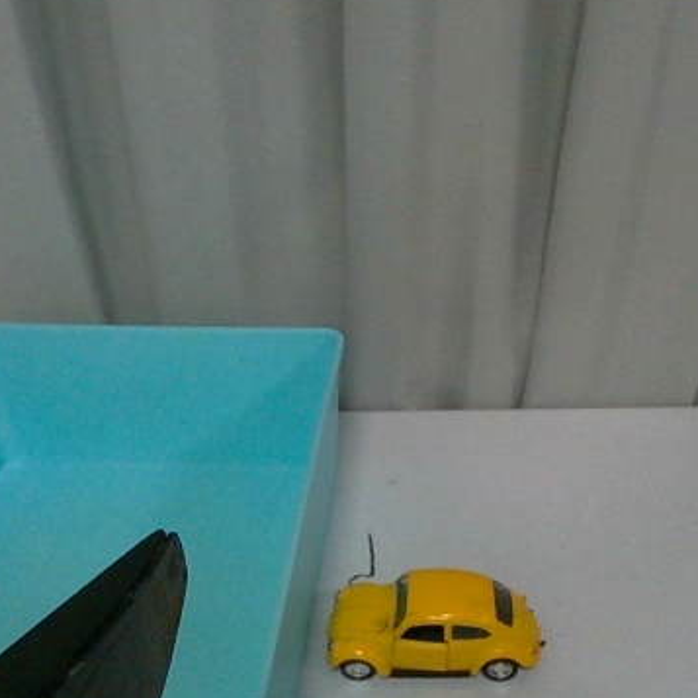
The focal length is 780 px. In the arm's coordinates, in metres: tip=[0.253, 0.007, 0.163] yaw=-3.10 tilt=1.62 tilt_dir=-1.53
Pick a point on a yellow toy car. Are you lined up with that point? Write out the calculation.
Yellow toy car: pixel (436, 622)
Where the gripper would land if lowered straight down: below the picture
Offset right in the picture ≈ 0.007 m
Offset up in the picture ≈ 0.189 m
Picture right, in the arm's axes = (cos(yaw), sin(yaw)) = (cos(-3.10), sin(-3.10)) = (-0.999, -0.042)
Picture up, in the arm's axes = (-sin(yaw), cos(yaw)) = (0.042, -0.999)
Move = offset right × picture right + offset up × picture up = 0.007 × (-0.999, -0.042) + 0.189 × (0.042, -0.999) = (0.001, -0.189) m
Target = tip + move = (0.253, 0.007) + (0.001, -0.189) = (0.254, -0.182) m
Length of the move = √(0.001² + (-0.189)²) = 0.189 m
Lined up (within 0.02 m)? 0.189 ≥ 0.02, so no
